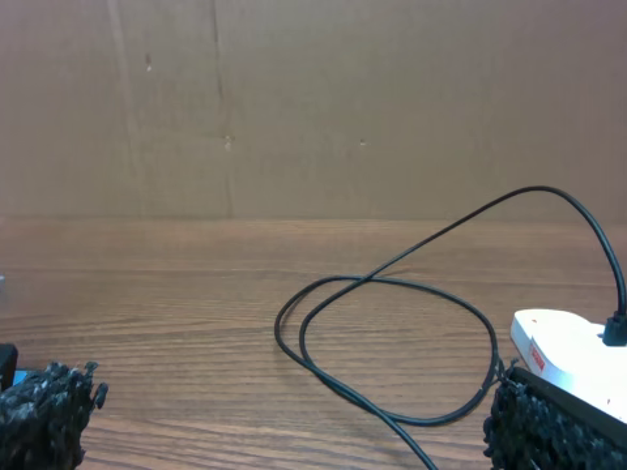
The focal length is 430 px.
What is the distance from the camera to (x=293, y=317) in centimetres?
41.4

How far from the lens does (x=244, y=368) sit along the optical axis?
0.354m

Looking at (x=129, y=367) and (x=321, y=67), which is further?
(x=321, y=67)

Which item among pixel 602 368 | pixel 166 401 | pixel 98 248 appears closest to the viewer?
pixel 602 368

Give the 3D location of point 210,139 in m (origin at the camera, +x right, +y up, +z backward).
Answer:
(-0.142, 0.133, -0.579)

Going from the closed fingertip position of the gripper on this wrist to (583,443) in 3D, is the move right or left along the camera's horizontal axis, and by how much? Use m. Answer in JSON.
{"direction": "right", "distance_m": 0.048}

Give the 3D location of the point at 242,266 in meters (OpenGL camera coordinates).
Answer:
(-0.085, -0.038, -0.498)

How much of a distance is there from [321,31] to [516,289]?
371 millimetres

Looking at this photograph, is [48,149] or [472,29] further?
[48,149]

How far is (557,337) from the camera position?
1.028 feet

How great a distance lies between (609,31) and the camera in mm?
498

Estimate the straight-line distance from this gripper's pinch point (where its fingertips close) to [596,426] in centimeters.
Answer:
5.6

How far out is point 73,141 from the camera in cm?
59.2

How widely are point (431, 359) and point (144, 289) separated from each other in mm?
307

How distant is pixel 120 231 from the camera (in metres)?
0.591

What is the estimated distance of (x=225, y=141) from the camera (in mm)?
580

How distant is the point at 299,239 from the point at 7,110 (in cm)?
45.6

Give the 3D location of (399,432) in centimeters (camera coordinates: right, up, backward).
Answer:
(5.7, -13.2, -28.5)

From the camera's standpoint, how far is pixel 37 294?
45.2cm

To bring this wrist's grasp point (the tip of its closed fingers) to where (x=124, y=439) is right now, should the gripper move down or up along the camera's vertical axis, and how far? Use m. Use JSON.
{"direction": "down", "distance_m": 0.111}

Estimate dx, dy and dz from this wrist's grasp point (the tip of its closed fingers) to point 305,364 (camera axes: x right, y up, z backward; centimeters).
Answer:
(-0.3, -7.0, -24.8)

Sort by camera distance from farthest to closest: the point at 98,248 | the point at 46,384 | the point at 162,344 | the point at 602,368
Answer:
the point at 98,248
the point at 162,344
the point at 602,368
the point at 46,384

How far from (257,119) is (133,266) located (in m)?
0.248

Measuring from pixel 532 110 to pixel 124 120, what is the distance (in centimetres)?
53.8

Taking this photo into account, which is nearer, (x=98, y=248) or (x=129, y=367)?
(x=129, y=367)

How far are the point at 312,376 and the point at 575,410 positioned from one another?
0.951 ft

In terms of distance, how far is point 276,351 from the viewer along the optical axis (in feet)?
1.217
